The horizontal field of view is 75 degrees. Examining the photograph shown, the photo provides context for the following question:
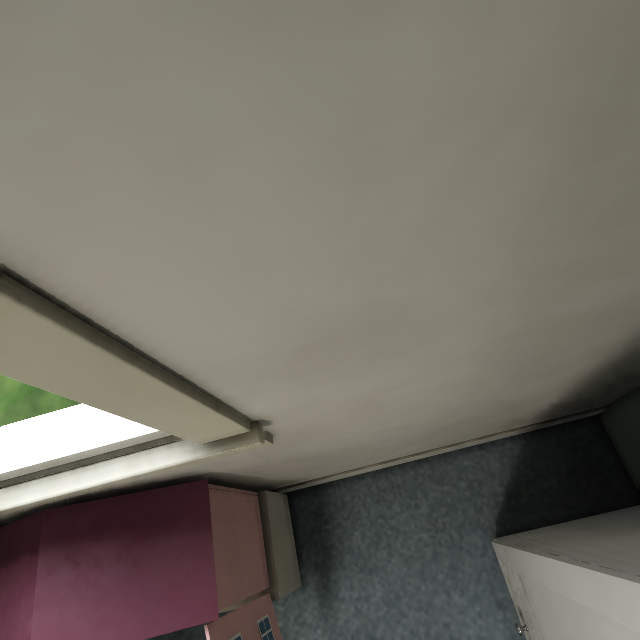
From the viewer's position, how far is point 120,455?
80.4cm

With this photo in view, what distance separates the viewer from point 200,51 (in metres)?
0.207

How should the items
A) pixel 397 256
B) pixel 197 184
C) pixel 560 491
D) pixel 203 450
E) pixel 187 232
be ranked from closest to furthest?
pixel 197 184, pixel 187 232, pixel 397 256, pixel 203 450, pixel 560 491

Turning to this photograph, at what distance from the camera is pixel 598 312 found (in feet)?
2.169

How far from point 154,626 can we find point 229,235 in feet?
3.296

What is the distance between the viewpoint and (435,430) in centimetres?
128.8

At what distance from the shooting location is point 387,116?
0.861 feet

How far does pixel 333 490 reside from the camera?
1.753m

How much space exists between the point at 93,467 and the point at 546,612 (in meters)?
1.129

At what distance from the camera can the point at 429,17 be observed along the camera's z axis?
8.49 inches

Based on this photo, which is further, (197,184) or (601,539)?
(601,539)

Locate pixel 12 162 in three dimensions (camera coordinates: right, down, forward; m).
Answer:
(-0.176, -0.090, 0.237)

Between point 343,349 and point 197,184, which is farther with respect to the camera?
point 343,349

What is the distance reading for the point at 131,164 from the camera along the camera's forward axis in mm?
254

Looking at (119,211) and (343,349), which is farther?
(343,349)

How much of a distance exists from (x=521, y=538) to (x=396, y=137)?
1.481 meters

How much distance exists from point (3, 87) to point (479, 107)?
269mm

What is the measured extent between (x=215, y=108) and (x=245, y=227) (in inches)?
3.97

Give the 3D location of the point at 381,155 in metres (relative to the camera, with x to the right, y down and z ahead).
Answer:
(0.043, -0.115, 0.289)

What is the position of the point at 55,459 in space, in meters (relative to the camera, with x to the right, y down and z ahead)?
(-0.497, 0.262, 0.779)

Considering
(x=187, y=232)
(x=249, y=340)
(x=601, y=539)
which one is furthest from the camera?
(x=601, y=539)

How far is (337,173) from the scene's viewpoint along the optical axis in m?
0.295

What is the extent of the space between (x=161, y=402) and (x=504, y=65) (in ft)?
1.688
